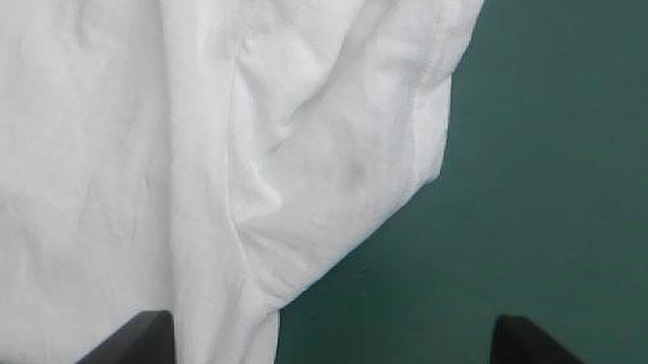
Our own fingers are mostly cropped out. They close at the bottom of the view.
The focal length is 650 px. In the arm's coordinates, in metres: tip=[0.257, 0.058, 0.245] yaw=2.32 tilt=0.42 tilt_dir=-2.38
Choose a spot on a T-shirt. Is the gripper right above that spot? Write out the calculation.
T-shirt: pixel (174, 105)
Spot straight below the gripper: (328, 284)
Offset right in the image ≈ -0.066 m
Offset up in the image ≈ 0.075 m
Image right, in the arm's axes = (cos(yaw), sin(yaw)) = (cos(2.32), sin(2.32)) = (-0.681, 0.732)
Image up, in the arm's axes = (-sin(yaw), cos(yaw)) = (-0.732, -0.681)
Move = offset right × image right + offset up × image up = -0.066 × (-0.681, 0.732) + 0.075 × (-0.732, -0.681) = (-0.010, -0.099) m
Target = tip + move = (0.257, 0.058) + (-0.010, -0.099) = (0.247, -0.041) m
Length of the move = √((-0.010)² + (-0.099)²) = 0.100 m
Lined up (within 0.02 m)? 0.100 ≥ 0.02, so no
